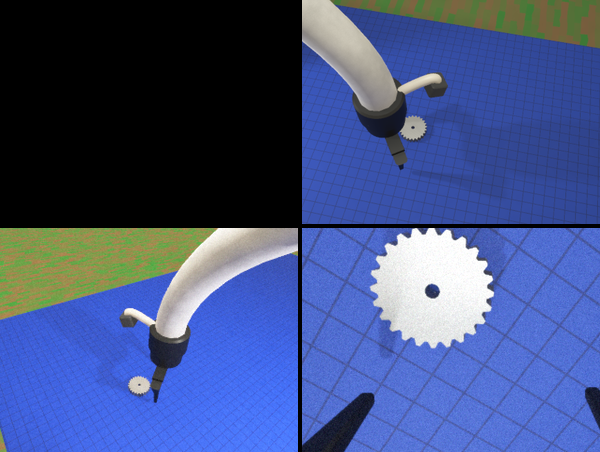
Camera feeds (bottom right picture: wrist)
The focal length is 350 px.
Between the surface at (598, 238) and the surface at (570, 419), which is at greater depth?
the surface at (570, 419)

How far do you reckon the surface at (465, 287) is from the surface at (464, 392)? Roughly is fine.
about 2 inches

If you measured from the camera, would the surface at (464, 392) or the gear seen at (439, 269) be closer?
the gear seen at (439, 269)

